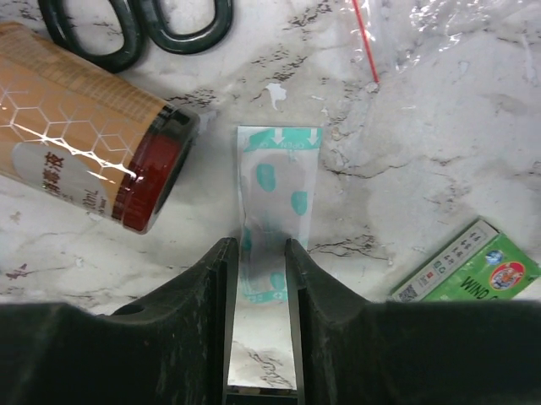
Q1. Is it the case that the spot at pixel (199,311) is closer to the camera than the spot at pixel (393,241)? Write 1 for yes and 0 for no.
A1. 1

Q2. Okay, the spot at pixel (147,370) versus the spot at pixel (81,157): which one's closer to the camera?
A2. the spot at pixel (147,370)

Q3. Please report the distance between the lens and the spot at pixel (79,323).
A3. 3.6 cm

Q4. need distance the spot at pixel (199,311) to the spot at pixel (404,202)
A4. 10.5 cm

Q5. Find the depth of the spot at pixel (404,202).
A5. 14.4 cm

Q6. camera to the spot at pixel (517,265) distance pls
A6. 13.7 cm

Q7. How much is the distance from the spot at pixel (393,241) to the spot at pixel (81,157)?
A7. 13.0 cm

